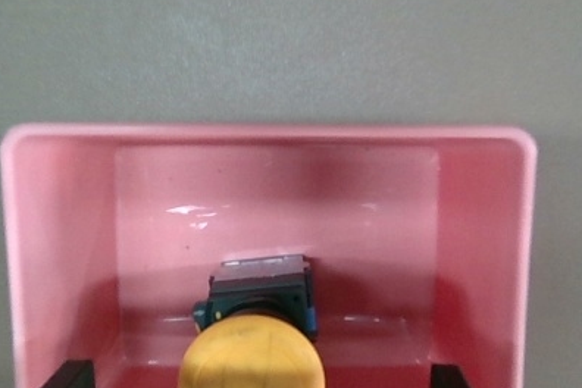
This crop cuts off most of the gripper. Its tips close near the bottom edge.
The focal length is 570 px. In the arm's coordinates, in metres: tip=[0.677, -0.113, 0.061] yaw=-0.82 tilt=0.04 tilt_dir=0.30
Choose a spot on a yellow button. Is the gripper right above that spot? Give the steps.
Yellow button: pixel (253, 381)
Spot straight below the gripper: (267, 378)
Error right in the picture ≈ -0.003 m
Error up in the picture ≈ 0.007 m
Picture right, in the arm's axes = (cos(yaw), sin(yaw)) = (cos(-0.82), sin(-0.82)) = (0.682, -0.731)
Picture up, in the arm's axes = (-sin(yaw), cos(yaw)) = (0.731, 0.682)
Move = error right × picture right + error up × picture up = -0.003 × (0.682, -0.731) + 0.007 × (0.731, 0.682) = (0.003, 0.007) m
New position = tip + move = (0.677, -0.113) + (0.003, 0.007) = (0.680, -0.106) m
Distance to move = √(0.003² + 0.007²) = 0.008 m
Lined up (within 0.02 m)? 0.008 < 0.02, so yes
